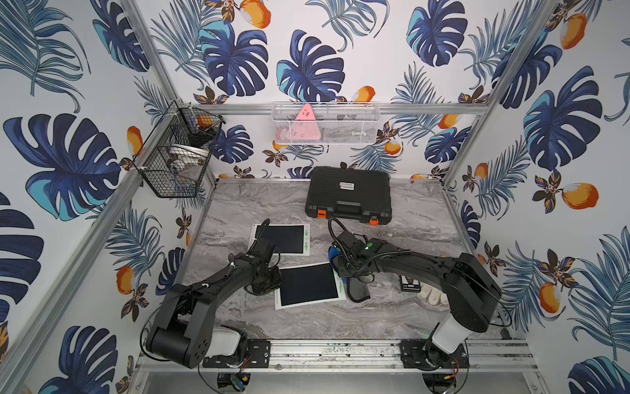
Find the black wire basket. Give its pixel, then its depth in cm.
(174, 162), 84.7 cm
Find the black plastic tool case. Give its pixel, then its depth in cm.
(341, 193), 110.9 cm
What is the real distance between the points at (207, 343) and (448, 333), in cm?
53.6
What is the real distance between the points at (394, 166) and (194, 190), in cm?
91.0
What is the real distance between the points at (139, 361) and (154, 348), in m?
0.464
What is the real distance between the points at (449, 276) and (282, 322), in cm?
57.2
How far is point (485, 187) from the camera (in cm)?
99.2
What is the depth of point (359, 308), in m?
0.857
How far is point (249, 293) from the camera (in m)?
0.716
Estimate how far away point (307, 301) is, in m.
0.858
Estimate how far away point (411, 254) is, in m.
0.563
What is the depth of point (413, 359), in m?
0.746
